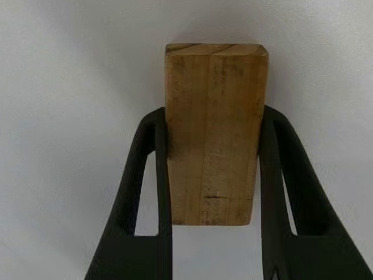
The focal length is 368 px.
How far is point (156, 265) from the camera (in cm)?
9.0
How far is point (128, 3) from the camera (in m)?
0.111
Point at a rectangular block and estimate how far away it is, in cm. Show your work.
Pixel: (215, 134)
Endpoints: (167, 134), (259, 134)
Span in pixels = 259 - 167 = 92 px
Actual span ≈ 3.4 cm
Depth = focal length · actual span / span in pixels = 368 · 3.4 / 92 = 13.6 cm
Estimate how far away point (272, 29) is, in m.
0.115
